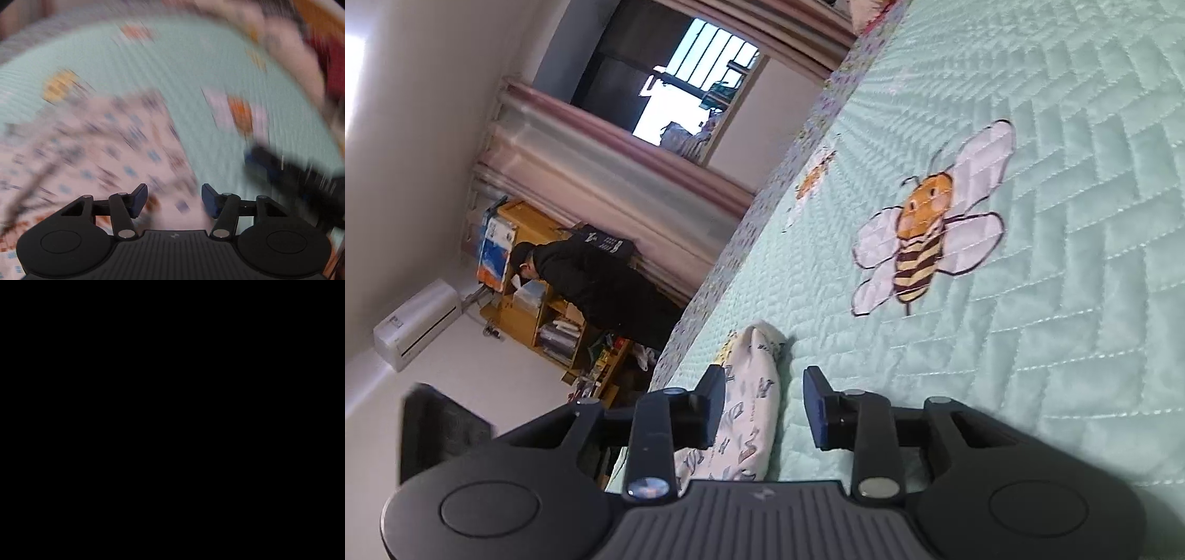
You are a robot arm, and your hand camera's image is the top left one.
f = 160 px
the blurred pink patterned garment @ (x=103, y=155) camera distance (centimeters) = 19.3
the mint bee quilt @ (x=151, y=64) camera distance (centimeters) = 31.6
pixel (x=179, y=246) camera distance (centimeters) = 5.4
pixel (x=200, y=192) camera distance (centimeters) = 19.0
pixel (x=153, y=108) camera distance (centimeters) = 24.4
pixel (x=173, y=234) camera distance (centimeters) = 6.1
